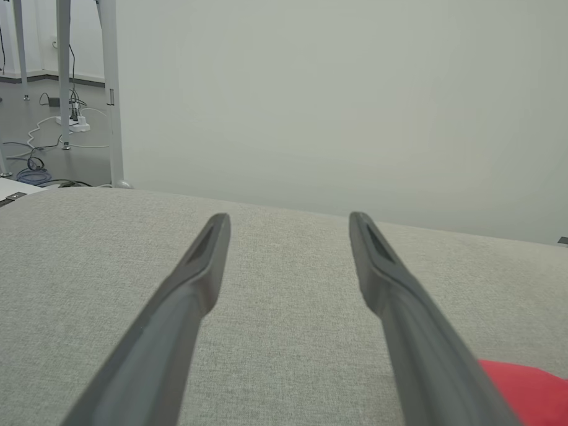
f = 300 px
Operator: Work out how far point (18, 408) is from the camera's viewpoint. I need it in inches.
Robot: 7.3
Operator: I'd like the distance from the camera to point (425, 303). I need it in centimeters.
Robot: 7.3
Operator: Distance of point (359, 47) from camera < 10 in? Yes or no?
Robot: no
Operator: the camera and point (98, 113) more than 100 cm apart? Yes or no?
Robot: yes
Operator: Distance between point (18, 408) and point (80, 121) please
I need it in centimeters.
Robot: 194.2
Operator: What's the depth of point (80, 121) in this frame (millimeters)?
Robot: 1698
